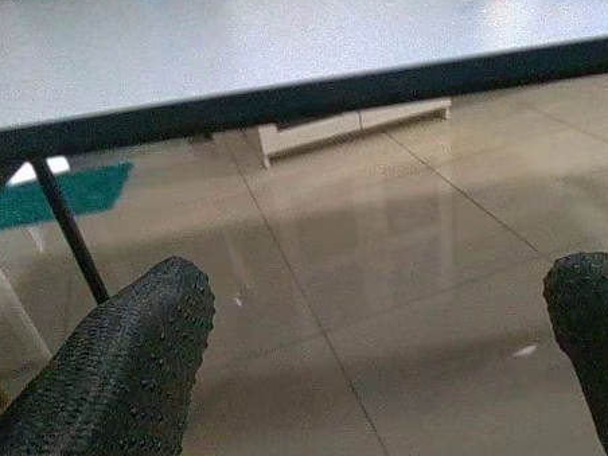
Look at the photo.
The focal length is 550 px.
Is the surface at x=526, y=39 nearer the camera than the surface at x=595, y=275, or is it the reverse? The surface at x=595, y=275
camera to the surface at x=128, y=354 distance pls
A rough figure will do. 71 mm
If I'm looking through this camera, how far away is the surface at x=188, y=320? A rough figure will do. 91 mm
is the surface at x=183, y=292 more distant from the lens than the surface at x=478, y=58 No
What's the distance to the surface at x=607, y=49 from the camera position? A rough figure will do. 309 mm
